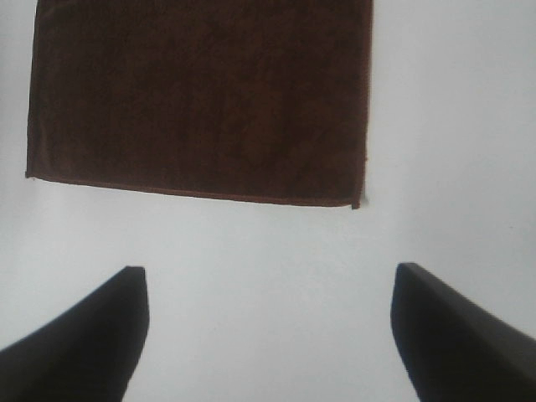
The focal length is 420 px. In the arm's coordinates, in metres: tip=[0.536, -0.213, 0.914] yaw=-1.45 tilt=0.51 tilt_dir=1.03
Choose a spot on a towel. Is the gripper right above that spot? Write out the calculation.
Towel: at (201, 93)
Where the gripper would land: (365, 222)
Gap right in the picture ≈ -0.132 m
Gap up in the picture ≈ 0.092 m
Picture right, in the arm's axes = (cos(yaw), sin(yaw)) = (cos(-1.45), sin(-1.45)) = (0.121, -0.993)
Picture up, in the arm's axes = (-sin(yaw), cos(yaw)) = (0.993, 0.121)
Move = gap right × picture right + gap up × picture up = -0.132 × (0.121, -0.993) + 0.092 × (0.993, 0.121) = (0.075, 0.142) m
Target = tip + move = (0.536, -0.213) + (0.075, 0.142) = (0.611, -0.071) m
Distance to move = √(0.075² + 0.142²) = 0.161 m
Lined up (within 0.02 m)? 0.161 ≥ 0.02, so no
